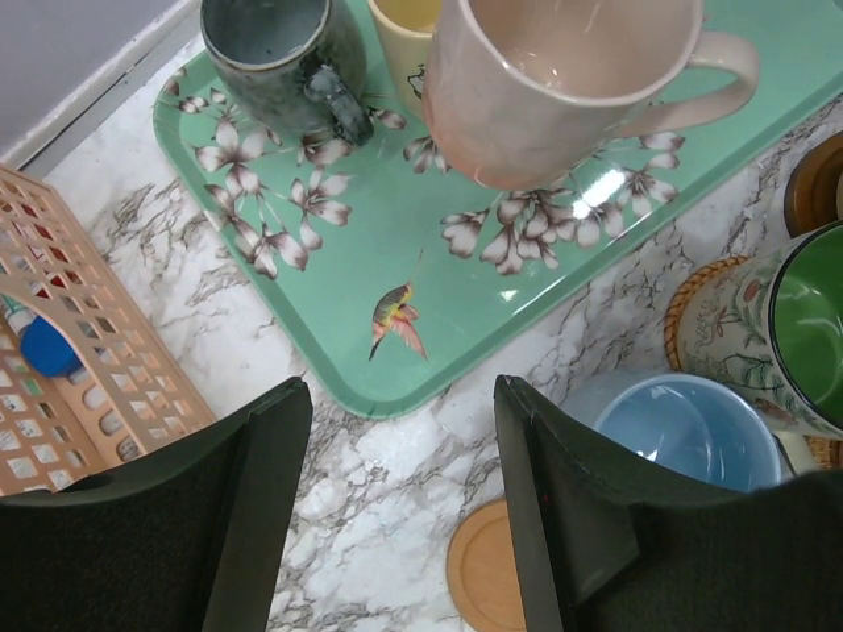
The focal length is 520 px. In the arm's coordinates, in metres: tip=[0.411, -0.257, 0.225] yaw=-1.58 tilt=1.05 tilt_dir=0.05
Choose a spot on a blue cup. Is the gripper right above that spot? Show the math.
Blue cup: at (692, 427)
Going straight down, the gripper lands at: (446, 402)
Gap right in the image: about 0.153 m
Gap up in the image: about -0.018 m
Image right, in the arm's axes = (cos(yaw), sin(yaw)) = (cos(-1.58), sin(-1.58)) = (-0.009, -1.000)
Image up, in the arm's axes = (-sin(yaw), cos(yaw)) = (1.000, -0.009)
Move = gap right * image right + gap up * image up = 0.153 * (-0.009, -1.000) + (-0.018) * (1.000, -0.009) = (-0.019, -0.153) m
New position = tip + move = (0.411, -0.257) + (-0.019, -0.153) = (0.392, -0.410) m
Length of the move = sqrt((-0.019)^2 + (-0.153)^2) = 0.154 m
Lined up (within 0.02 m)? 0.154 >= 0.02, so no
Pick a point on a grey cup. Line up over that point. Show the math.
Grey cup: at (287, 58)
Going straight down, the gripper lands at: (446, 402)
Gap right in the image: about -0.081 m
Gap up in the image: about 0.191 m
Image right, in the arm's axes = (cos(yaw), sin(yaw)) = (cos(-1.58), sin(-1.58)) = (-0.009, -1.000)
Image up, in the arm's axes = (-sin(yaw), cos(yaw)) = (1.000, -0.009)
Move = gap right * image right + gap up * image up = -0.081 * (-0.009, -1.000) + 0.191 * (1.000, -0.009) = (0.192, 0.079) m
New position = tip + move = (0.411, -0.257) + (0.192, 0.079) = (0.603, -0.178) m
Length of the move = sqrt(0.192^2 + 0.079^2) = 0.208 m
Lined up before moving (within 0.02 m)? 0.208 >= 0.02, so no
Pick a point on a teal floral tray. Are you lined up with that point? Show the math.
Teal floral tray: at (399, 270)
Going straight down, the gripper lands at: (446, 402)
Gap right in the image: about -0.031 m
Gap up in the image: about 0.091 m
Image right, in the arm's axes = (cos(yaw), sin(yaw)) = (cos(-1.58), sin(-1.58)) = (-0.009, -1.000)
Image up, in the arm's axes = (-sin(yaw), cos(yaw)) = (1.000, -0.009)
Move = gap right * image right + gap up * image up = -0.031 * (-0.009, -1.000) + 0.091 * (1.000, -0.009) = (0.091, 0.030) m
New position = tip + move = (0.411, -0.257) + (0.091, 0.030) = (0.502, -0.227) m
Length of the move = sqrt(0.091^2 + 0.030^2) = 0.096 m
Lined up (within 0.02 m)? 0.096 >= 0.02, so no
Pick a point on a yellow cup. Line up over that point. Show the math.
Yellow cup: at (408, 49)
Going straight down, the gripper lands at: (446, 402)
Gap right in the image: about -0.012 m
Gap up in the image: about 0.195 m
Image right, in the arm's axes = (cos(yaw), sin(yaw)) = (cos(-1.58), sin(-1.58)) = (-0.009, -1.000)
Image up, in the arm's axes = (-sin(yaw), cos(yaw)) = (1.000, -0.009)
Move = gap right * image right + gap up * image up = -0.012 * (-0.009, -1.000) + 0.195 * (1.000, -0.009) = (0.195, 0.010) m
New position = tip + move = (0.411, -0.257) + (0.195, 0.010) = (0.606, -0.247) m
Length of the move = sqrt(0.195^2 + 0.010^2) = 0.195 m
Lined up before moving (within 0.02 m)? 0.195 >= 0.02, so no
